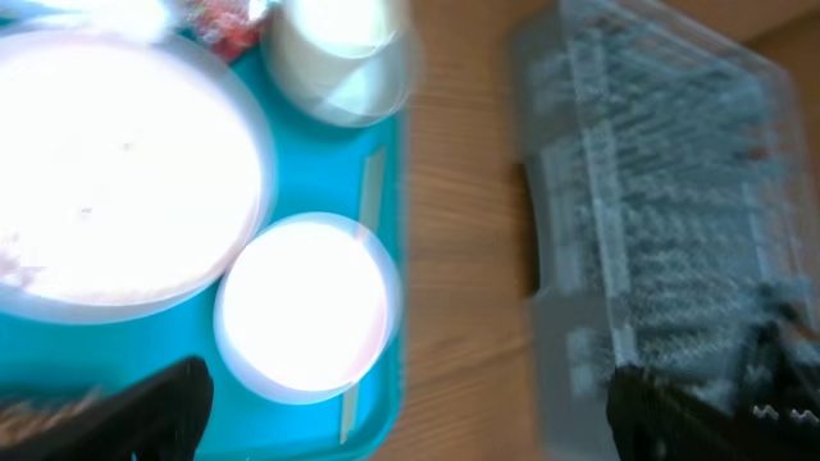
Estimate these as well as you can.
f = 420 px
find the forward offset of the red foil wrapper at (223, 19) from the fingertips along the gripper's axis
Looks like 27.0cm.
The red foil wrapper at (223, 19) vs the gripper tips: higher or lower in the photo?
In the photo, the red foil wrapper at (223, 19) appears higher than the gripper tips.
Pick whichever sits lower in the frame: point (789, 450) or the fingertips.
Point (789, 450) is lower in the frame.
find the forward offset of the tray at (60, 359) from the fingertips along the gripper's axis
Looks like 11.6cm.
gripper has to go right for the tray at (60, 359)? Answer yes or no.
No
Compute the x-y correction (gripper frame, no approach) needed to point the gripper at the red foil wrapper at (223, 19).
Move 13.8cm left and 7.9cm up.
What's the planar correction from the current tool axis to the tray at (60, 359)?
Move the gripper 20.9cm left and 10.4cm down.
